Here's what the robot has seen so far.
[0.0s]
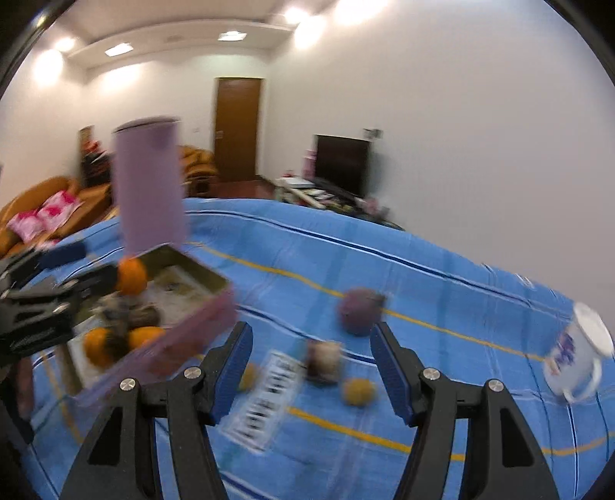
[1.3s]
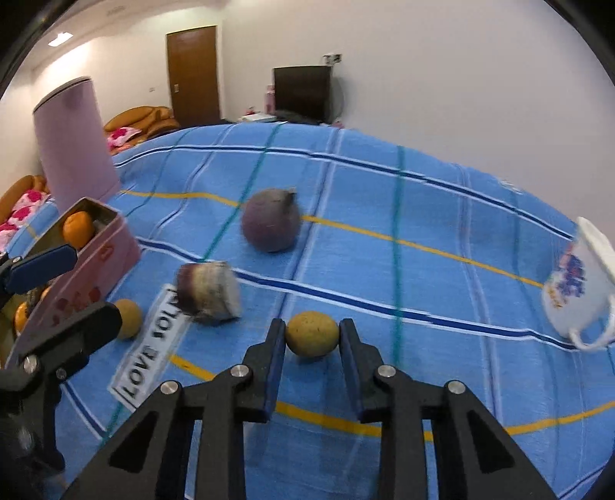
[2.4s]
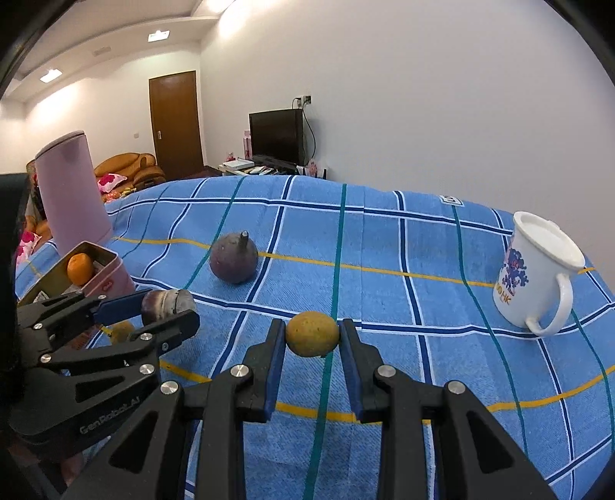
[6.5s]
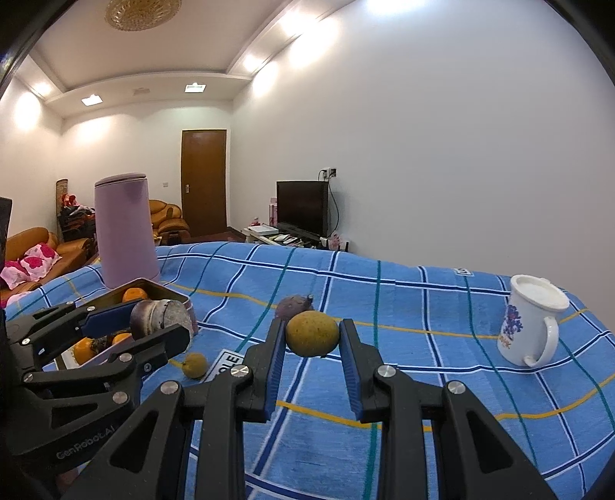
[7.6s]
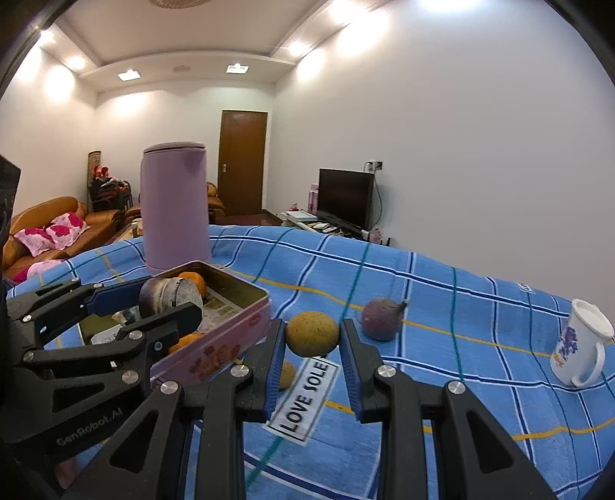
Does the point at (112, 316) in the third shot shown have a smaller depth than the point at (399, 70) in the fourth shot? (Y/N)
Y

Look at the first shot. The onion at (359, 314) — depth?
227 millimeters

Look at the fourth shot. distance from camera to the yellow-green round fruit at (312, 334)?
109 millimeters

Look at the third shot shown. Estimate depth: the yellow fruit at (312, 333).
108 millimeters

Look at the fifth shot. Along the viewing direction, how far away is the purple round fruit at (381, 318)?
248 millimeters

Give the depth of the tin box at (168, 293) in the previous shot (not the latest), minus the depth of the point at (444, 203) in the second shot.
82 millimeters

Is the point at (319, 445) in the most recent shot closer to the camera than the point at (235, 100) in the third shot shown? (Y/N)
Y

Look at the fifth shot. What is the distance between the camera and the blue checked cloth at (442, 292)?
312 millimeters

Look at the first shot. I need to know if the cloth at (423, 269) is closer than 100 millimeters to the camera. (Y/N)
N

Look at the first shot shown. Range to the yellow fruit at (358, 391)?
167 millimeters

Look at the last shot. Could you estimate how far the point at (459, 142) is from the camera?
1057 millimeters

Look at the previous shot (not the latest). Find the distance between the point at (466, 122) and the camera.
872 millimeters

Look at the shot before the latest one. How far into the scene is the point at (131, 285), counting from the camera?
302 millimeters

